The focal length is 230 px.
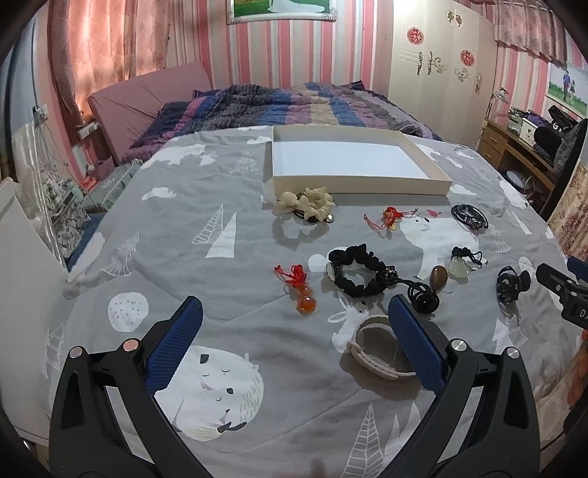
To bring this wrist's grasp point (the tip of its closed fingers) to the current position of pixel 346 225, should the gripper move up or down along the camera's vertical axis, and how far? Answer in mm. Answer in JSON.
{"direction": "up", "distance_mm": 47}

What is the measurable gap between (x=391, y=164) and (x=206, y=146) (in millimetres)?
420

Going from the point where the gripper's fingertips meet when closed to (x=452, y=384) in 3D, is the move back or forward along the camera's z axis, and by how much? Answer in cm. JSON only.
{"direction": "back", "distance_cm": 8.6}

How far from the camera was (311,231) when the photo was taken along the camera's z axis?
0.950ft

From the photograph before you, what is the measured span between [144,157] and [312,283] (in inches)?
56.62

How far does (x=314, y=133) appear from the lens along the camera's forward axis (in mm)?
491

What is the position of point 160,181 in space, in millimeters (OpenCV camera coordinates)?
(-258, -103, 379)

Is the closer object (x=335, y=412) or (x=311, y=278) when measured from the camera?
(x=335, y=412)

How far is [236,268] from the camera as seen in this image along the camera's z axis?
0.247 metres

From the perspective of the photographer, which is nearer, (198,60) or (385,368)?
(385,368)

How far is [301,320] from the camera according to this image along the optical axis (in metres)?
0.206

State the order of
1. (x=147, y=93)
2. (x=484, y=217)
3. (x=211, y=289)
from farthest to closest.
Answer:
(x=147, y=93) > (x=484, y=217) > (x=211, y=289)

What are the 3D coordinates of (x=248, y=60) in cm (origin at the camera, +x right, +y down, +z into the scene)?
(-58.3, -223.2, 224.5)

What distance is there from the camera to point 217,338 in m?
0.189

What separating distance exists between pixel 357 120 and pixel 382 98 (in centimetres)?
115.1

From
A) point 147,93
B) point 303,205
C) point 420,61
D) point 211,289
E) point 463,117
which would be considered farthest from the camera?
point 463,117

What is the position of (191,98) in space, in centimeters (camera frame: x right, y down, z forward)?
(-112.0, -149.1, 198.8)

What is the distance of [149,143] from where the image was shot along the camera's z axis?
3.925ft

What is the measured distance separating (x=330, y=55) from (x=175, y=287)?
10.185ft

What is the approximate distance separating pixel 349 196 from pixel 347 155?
14.9 cm

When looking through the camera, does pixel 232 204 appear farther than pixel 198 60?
No

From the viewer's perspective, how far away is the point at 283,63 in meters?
2.290

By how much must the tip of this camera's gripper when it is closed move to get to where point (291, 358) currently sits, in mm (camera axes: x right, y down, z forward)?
(-1, 74, 48)

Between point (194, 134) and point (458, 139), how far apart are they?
3173 millimetres

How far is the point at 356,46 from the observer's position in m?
2.073

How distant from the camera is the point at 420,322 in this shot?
81 millimetres

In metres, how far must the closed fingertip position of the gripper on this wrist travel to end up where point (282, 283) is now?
0.106
